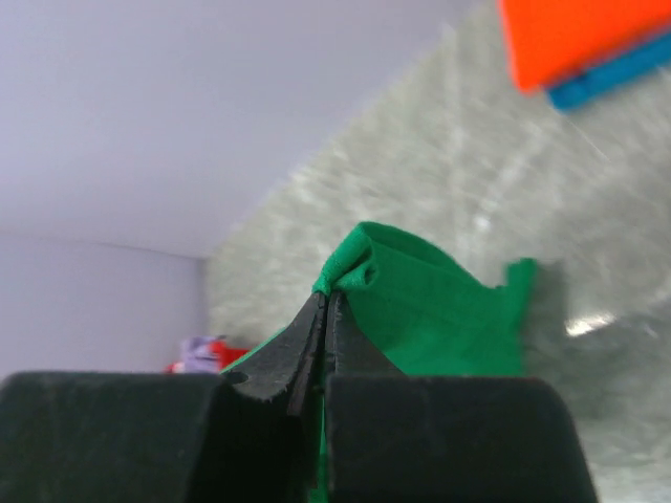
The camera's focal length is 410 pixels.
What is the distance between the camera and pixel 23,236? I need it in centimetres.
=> 85.0 cm.
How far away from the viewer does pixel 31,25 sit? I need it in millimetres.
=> 453 mm.
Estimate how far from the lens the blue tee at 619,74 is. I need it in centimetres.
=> 35.2 cm.
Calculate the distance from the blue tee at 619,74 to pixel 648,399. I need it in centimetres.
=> 27.1 cm.
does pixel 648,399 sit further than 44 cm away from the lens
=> No.
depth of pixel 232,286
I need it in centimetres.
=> 90.1 cm.
